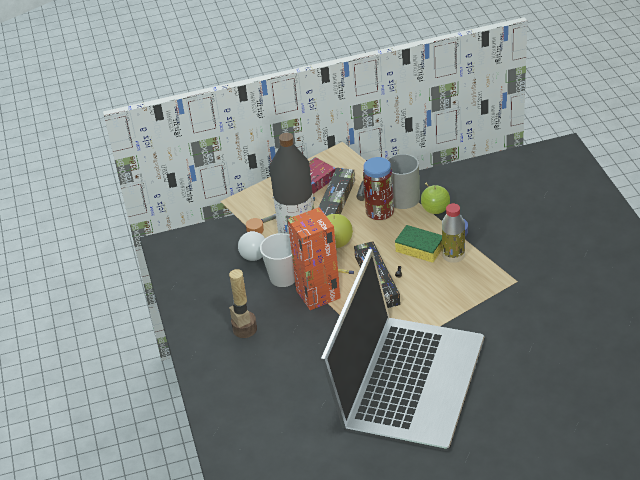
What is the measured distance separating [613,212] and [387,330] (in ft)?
2.102

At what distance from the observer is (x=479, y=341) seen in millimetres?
2658

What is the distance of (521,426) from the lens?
8.191ft

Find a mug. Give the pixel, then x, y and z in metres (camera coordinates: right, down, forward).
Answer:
(405, 180), at (0.198, -0.138, 2.956)

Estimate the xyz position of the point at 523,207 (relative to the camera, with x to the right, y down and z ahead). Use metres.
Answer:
(0.476, -0.076, 2.985)

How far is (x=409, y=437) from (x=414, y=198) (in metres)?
0.712

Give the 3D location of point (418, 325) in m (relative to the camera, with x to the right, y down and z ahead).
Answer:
(0.209, 0.181, 2.706)

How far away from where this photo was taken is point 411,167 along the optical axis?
301.6cm

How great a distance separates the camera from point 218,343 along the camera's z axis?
273.1cm

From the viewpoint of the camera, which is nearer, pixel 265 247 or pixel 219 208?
pixel 265 247

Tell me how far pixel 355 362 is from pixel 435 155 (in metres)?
1.152

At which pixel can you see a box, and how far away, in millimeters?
(314, 258), 2694 millimeters

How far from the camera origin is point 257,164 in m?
3.413

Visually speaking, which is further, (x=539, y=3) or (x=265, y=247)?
(x=539, y=3)

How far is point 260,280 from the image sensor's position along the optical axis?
286.8 cm

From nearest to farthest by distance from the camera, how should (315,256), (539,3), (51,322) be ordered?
(315,256) → (51,322) → (539,3)

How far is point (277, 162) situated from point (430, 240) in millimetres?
395

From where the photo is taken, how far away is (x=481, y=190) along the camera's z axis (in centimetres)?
304.3

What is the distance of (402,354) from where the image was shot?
264.7cm
